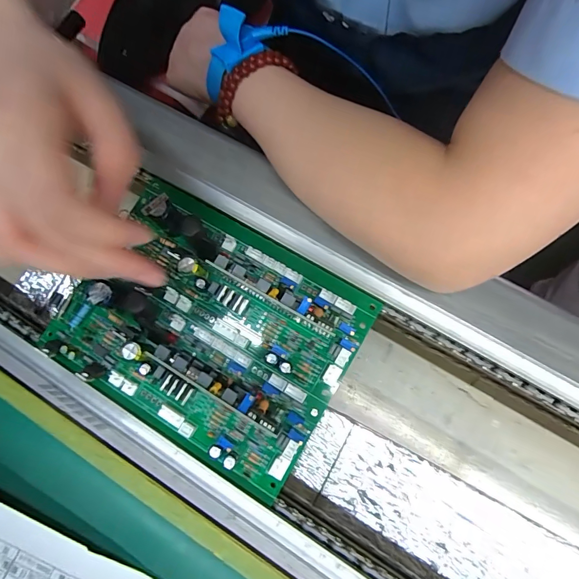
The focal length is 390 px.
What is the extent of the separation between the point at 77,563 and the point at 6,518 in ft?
0.153

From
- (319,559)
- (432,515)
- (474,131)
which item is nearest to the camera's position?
(474,131)

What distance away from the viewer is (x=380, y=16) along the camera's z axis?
25.3 cm

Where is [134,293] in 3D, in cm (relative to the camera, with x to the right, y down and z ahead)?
(-9.1, 0.2, 22.8)

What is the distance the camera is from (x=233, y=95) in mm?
259

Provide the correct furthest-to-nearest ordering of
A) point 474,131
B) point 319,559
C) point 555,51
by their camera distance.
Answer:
point 319,559
point 474,131
point 555,51

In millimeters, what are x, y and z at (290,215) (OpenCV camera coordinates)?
(0, -47, 250)

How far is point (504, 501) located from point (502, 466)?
0.081ft

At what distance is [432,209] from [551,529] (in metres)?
0.283

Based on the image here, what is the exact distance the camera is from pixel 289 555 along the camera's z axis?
0.679 ft

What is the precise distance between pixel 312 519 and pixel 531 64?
9.62 inches

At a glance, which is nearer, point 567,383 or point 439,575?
point 567,383

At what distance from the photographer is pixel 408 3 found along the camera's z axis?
23.1 centimetres

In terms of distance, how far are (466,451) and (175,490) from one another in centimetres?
23.0

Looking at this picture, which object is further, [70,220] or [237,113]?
[237,113]

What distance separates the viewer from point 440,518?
0.973 feet

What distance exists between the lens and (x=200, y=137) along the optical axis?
271mm

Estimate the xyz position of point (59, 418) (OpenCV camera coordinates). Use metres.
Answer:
(-0.134, 0.075, 0.227)

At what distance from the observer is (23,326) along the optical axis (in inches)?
10.06

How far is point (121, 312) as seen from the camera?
0.814 ft

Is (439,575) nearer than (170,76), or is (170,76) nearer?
(439,575)

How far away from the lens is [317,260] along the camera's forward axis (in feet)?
0.832
